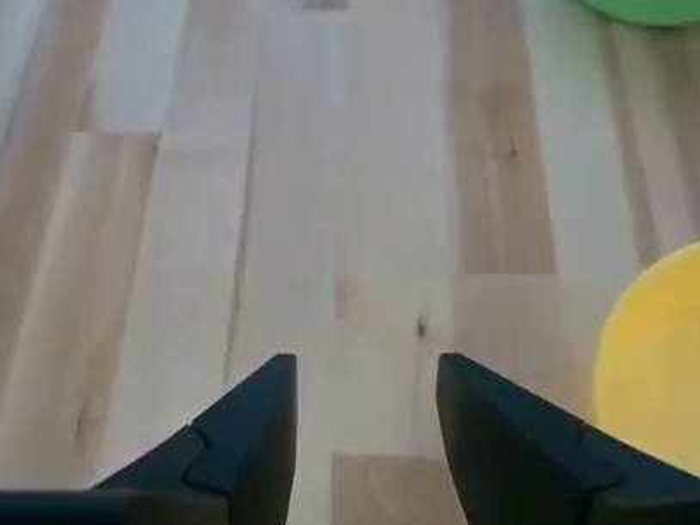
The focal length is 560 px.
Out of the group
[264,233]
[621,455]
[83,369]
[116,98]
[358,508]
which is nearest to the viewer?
[621,455]

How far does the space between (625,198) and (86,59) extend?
27.3 cm

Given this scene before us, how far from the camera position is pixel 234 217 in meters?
0.246

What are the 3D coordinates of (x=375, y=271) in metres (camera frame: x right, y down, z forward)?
(0.010, 0.004, 0.235)

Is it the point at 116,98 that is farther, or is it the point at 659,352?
the point at 116,98

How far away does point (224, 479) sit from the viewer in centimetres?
5.9

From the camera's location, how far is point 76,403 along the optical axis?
210 millimetres

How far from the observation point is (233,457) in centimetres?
6.4

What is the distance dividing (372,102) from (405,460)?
0.544ft

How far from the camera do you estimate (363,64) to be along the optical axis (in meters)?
0.284

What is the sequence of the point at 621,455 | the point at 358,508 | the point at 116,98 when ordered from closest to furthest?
the point at 621,455
the point at 358,508
the point at 116,98

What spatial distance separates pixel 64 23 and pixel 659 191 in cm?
31.2

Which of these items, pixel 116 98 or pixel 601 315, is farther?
pixel 116 98

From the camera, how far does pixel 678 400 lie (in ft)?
0.678

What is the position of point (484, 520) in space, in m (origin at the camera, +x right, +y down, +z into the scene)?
(0.020, 0.039, 0.085)

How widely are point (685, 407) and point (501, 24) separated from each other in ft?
0.659

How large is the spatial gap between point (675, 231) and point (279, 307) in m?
0.169

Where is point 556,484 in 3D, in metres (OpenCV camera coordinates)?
(0.024, 0.026, 0.064)

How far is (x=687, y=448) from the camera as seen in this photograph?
19.8cm

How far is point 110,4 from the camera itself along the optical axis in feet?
1.003

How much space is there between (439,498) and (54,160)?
0.228 m

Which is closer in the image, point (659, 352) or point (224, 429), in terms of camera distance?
point (224, 429)

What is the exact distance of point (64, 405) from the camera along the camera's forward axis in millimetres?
210
